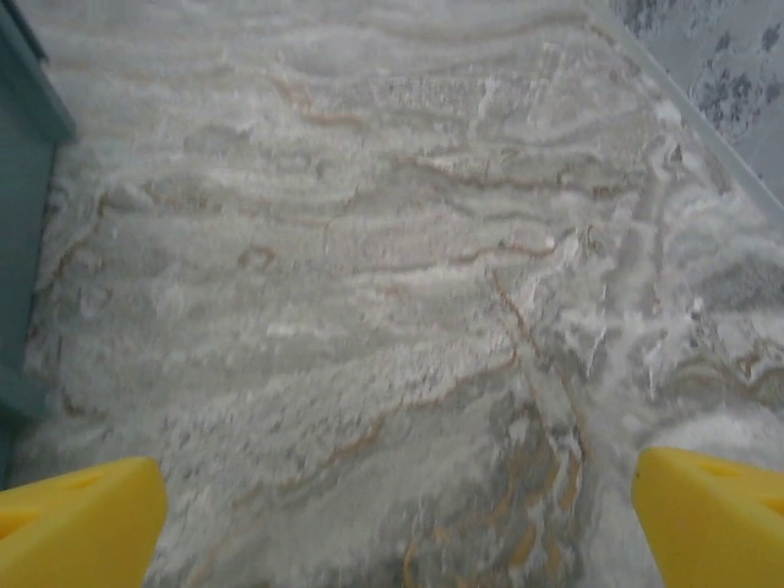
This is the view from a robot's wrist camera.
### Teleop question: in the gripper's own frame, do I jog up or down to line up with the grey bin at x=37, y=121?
up

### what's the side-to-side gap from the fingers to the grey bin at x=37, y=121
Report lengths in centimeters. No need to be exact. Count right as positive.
-16

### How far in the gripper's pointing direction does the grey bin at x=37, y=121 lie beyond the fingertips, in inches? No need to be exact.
6

